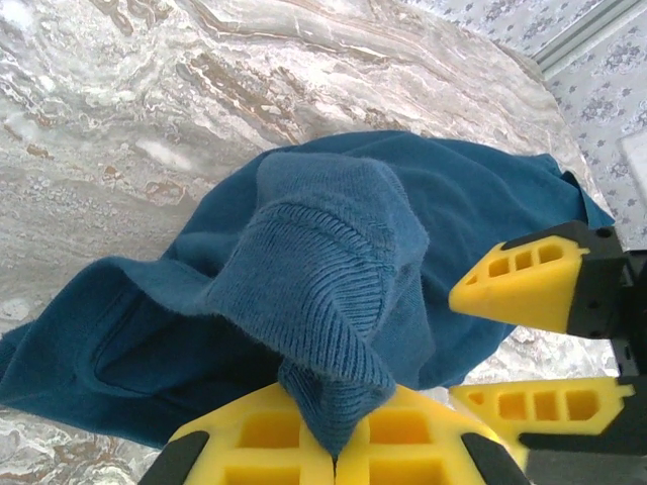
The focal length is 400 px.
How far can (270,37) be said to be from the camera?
0.33 m

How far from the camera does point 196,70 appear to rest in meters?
0.28

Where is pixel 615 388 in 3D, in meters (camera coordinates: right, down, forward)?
(0.097, 0.049, 0.133)

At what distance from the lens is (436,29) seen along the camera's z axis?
52.1 centimetres

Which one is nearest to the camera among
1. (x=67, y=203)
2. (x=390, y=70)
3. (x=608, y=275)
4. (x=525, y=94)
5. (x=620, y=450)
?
(x=620, y=450)

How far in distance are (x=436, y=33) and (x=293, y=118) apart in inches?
12.52

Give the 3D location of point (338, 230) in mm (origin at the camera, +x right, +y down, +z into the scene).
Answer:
(2, -2, 65)

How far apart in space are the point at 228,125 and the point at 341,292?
24.2cm

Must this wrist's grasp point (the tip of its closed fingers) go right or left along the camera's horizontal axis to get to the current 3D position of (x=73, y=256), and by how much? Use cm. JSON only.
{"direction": "left", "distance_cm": 12.7}

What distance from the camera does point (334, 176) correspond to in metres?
0.08

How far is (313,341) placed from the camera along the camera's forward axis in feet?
0.19

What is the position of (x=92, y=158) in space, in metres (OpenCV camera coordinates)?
(-0.130, -0.047, 0.216)

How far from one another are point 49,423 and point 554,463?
198 millimetres

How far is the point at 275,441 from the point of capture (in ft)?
0.24

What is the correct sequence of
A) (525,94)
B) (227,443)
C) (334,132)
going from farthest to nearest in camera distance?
(525,94) > (334,132) > (227,443)

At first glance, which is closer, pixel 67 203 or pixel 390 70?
pixel 67 203

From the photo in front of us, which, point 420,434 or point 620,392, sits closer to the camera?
point 420,434

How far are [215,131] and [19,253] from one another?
135 mm

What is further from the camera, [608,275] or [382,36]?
[382,36]

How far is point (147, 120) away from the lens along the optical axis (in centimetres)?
24.2

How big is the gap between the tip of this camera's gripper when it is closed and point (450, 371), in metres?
0.20

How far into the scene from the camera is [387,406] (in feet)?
0.23

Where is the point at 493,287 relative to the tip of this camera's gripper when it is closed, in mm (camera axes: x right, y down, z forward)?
(78, -14, 98)

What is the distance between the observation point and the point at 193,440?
61 mm

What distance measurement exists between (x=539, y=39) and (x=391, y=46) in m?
0.42

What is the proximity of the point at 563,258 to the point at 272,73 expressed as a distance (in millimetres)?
252

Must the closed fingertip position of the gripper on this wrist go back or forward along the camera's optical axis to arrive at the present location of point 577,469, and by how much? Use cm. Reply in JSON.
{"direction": "forward", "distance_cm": 4.0}
